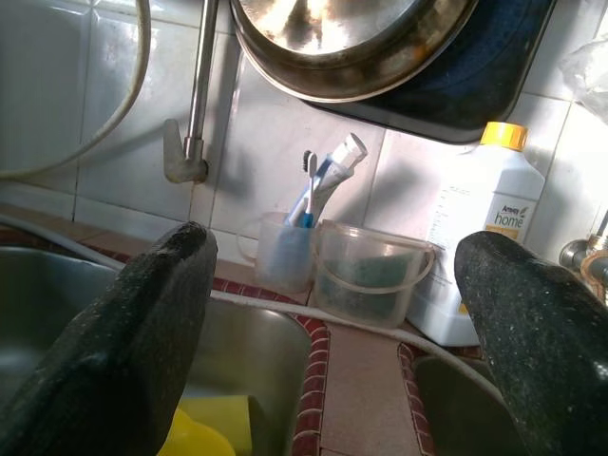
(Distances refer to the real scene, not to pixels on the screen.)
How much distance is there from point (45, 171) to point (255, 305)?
0.342m

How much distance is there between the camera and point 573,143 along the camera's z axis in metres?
0.433

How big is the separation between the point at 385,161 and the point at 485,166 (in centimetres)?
12.5

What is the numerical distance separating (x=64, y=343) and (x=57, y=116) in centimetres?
54.7

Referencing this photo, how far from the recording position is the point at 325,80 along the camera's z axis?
1.288 feet

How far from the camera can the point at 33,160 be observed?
19.95 inches

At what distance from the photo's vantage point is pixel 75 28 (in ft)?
1.562

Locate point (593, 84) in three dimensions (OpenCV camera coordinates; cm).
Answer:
(31.6, -15.1, 41.9)

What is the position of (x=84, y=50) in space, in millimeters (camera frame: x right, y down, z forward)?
(-279, -216, 479)

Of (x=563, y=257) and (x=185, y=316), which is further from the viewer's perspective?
(x=563, y=257)

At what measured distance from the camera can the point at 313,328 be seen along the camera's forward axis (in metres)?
0.378

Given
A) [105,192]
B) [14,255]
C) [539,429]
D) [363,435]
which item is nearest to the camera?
[539,429]

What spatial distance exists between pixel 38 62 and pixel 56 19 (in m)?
0.058

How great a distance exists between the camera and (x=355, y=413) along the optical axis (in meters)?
0.262

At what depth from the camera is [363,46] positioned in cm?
35.7

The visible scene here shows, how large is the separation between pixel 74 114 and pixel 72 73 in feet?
0.166

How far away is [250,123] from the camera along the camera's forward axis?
0.470 m

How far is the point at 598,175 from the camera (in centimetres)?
43.5

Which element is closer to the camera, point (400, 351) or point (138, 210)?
point (400, 351)

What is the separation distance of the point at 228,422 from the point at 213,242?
0.360 meters

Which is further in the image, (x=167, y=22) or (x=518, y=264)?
(x=167, y=22)

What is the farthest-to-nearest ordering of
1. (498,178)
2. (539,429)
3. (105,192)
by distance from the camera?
(105,192), (498,178), (539,429)

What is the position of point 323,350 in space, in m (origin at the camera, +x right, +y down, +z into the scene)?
(0.016, 0.113, 0.338)
